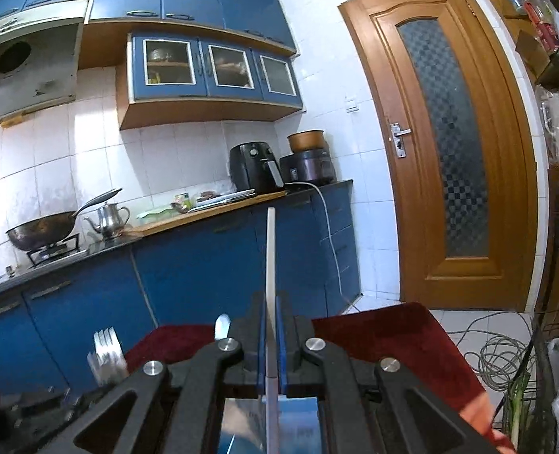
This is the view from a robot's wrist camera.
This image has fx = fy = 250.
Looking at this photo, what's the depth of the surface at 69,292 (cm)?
Its depth is about 45.8 centimeters.
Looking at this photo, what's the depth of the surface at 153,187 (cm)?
Its depth is about 110.2 centimeters.
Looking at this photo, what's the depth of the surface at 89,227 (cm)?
Its depth is about 85.5 centimeters.
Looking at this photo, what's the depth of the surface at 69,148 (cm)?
Its depth is about 78.3 centimeters.
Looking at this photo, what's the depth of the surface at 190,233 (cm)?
Its depth is about 74.0 centimeters.
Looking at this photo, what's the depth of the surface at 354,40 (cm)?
Its depth is about 104.1 centimeters.
